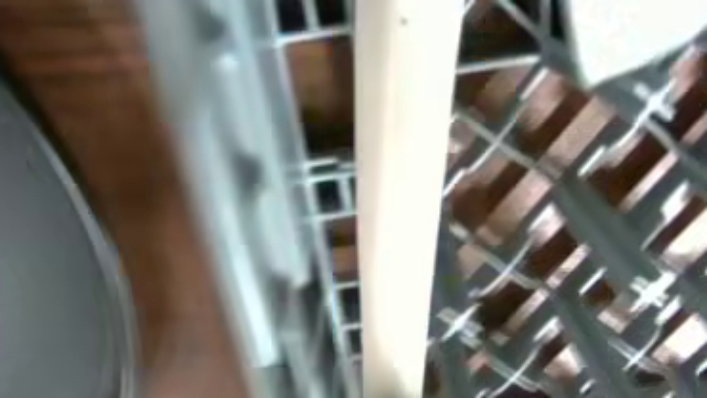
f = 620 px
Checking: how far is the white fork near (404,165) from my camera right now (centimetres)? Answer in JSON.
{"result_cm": 6.7}
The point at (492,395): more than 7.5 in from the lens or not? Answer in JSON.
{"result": true}
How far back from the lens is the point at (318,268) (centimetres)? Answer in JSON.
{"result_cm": 24.8}
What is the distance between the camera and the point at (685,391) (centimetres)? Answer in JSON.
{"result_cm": 26.7}
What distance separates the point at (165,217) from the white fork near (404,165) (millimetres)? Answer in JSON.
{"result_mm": 213}
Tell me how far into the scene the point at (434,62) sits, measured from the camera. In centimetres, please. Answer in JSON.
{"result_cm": 6.2}
